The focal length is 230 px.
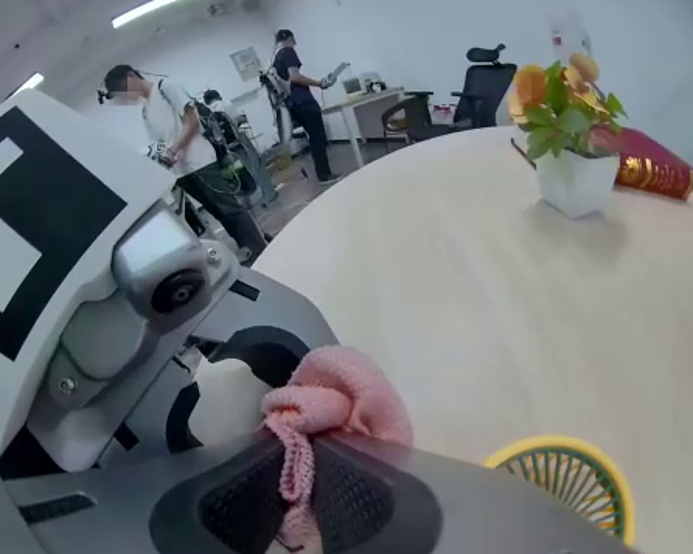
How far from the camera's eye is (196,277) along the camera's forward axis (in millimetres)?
62

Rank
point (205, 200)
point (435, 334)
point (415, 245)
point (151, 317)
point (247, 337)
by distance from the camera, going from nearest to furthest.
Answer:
point (151, 317) < point (247, 337) < point (435, 334) < point (415, 245) < point (205, 200)

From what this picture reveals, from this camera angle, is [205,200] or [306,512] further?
[205,200]

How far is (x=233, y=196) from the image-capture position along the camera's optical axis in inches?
59.34

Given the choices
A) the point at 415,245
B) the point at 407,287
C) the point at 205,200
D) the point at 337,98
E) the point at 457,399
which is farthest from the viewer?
the point at 337,98

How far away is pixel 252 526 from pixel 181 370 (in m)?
0.065

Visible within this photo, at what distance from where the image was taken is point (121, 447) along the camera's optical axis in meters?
0.044

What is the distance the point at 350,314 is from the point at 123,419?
0.171 meters

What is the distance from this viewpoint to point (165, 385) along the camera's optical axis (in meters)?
0.062

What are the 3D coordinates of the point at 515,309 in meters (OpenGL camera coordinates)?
(0.125, -0.020, -0.160)

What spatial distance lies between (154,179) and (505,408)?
0.632 ft

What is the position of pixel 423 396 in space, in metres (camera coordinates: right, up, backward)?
(0.050, -0.072, -0.133)

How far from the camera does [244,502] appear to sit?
0.164ft

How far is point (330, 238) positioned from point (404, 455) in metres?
0.263

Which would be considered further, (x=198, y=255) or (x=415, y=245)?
(x=415, y=245)

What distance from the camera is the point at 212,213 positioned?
1.486 metres

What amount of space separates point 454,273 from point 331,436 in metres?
0.167

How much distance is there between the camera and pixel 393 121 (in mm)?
2477

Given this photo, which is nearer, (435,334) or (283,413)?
(283,413)

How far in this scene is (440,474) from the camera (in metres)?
0.053

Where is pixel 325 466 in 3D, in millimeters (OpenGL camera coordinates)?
(-6, -74, -75)

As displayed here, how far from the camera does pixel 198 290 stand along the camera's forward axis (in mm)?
67

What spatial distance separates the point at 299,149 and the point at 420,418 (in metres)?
4.708
